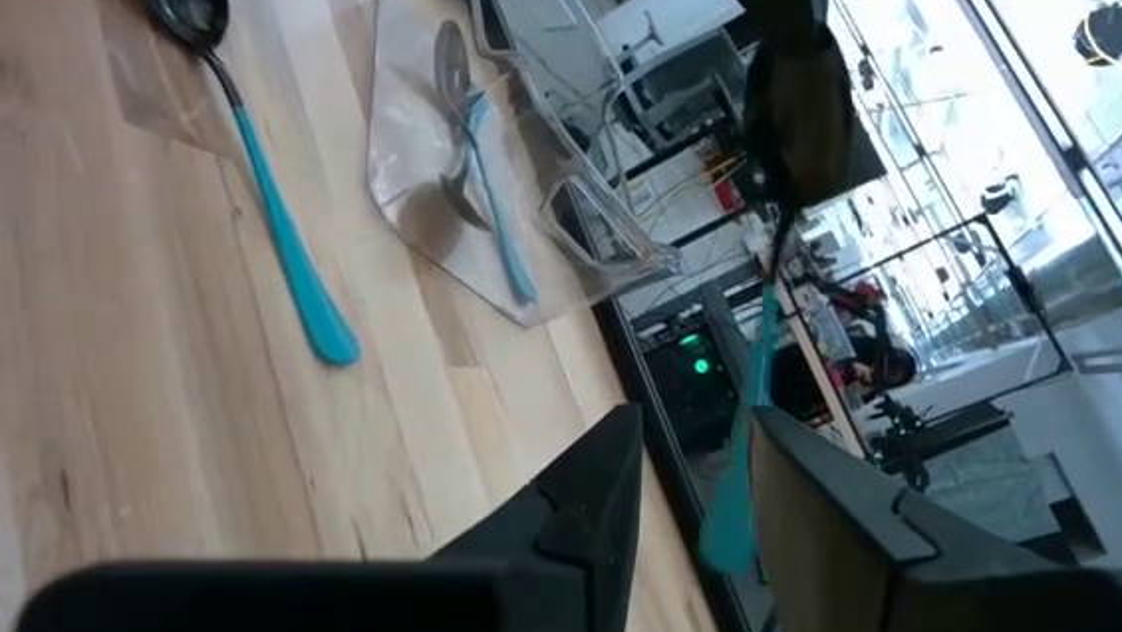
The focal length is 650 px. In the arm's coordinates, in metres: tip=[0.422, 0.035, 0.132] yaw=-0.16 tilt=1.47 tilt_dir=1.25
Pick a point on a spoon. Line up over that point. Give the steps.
Spoon: at (201, 8)
Going straight down, the gripper lands: below the image
Offset right in the image ~ -0.138 m
Offset up in the image ~ 0.196 m
Image right, in the arm's axes = (cos(yaw), sin(yaw)) = (cos(-0.16), sin(-0.16)) = (0.987, -0.159)
Image up, in the arm's axes = (-sin(yaw), cos(yaw)) = (0.159, 0.987)
Move = offset right * image right + offset up * image up = -0.138 * (0.987, -0.159) + 0.196 * (0.159, 0.987) = (-0.105, 0.215) m
Target = tip + move = (0.422, 0.035) + (-0.105, 0.215) = (0.317, 0.250) m
Length of the move = sqrt((-0.105)**2 + 0.215**2) = 0.239 m
Lined up already (within 0.02 m)? 0.239 >= 0.02, so no
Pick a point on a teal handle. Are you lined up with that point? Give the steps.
Teal handle: at (332, 340)
Going straight down, the gripper lands: below the image
Offset right in the image ~ -0.015 m
Offset up in the image ~ 0.129 m
Image right, in the arm's axes = (cos(yaw), sin(yaw)) = (cos(-0.16), sin(-0.16)) = (0.987, -0.159)
Image up, in the arm's axes = (-sin(yaw), cos(yaw)) = (0.159, 0.987)
Move = offset right * image right + offset up * image up = -0.015 * (0.987, -0.159) + 0.129 * (0.159, 0.987) = (0.006, 0.130) m
Target = tip + move = (0.422, 0.035) + (0.006, 0.130) = (0.428, 0.165) m
Length of the move = sqrt(0.006**2 + 0.130**2) = 0.130 m
Lined up (within 0.02 m)? 0.130 >= 0.02, so no
